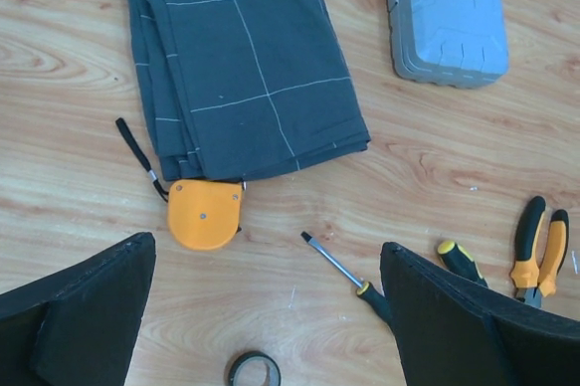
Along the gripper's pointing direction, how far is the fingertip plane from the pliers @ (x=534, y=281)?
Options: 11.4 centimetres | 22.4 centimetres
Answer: 11.4 centimetres
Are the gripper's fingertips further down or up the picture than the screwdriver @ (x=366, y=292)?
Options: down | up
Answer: up
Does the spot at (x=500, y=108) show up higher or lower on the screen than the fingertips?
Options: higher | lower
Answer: higher
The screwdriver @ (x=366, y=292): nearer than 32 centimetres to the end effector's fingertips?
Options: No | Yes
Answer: Yes
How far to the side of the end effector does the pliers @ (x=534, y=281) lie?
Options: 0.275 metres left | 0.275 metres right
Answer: 0.275 metres right
